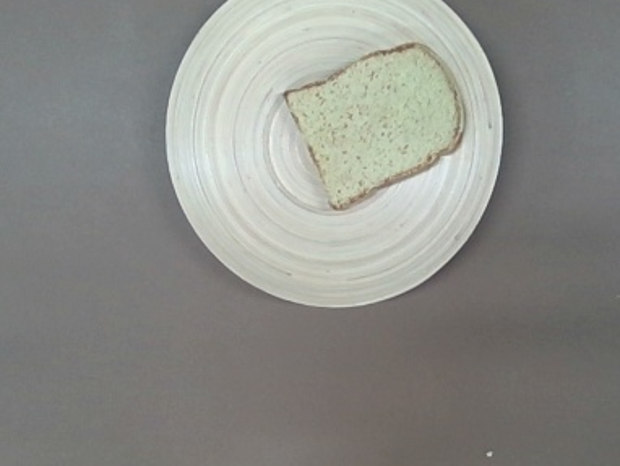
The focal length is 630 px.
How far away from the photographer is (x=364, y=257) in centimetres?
59.9

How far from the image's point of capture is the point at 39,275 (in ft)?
2.140

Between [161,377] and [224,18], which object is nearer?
[224,18]

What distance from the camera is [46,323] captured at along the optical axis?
2.157 feet

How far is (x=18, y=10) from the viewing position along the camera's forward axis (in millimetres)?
625

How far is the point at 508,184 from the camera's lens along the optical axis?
606 mm

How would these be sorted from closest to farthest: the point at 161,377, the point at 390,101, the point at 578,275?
the point at 390,101
the point at 578,275
the point at 161,377

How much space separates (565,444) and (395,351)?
20.5cm

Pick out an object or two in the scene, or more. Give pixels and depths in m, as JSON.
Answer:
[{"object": "plate", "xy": [242, 190], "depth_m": 0.609}]

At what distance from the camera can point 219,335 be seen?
0.646 metres

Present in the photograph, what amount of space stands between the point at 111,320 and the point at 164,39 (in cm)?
28.2

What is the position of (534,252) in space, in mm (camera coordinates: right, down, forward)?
(222, 19, 610)

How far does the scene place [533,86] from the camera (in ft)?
1.951

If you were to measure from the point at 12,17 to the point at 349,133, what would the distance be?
1.111 ft

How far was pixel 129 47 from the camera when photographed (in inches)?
24.52

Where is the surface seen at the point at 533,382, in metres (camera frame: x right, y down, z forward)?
(0.229, 0.153, 0.622)

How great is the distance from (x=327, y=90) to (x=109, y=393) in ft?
1.255
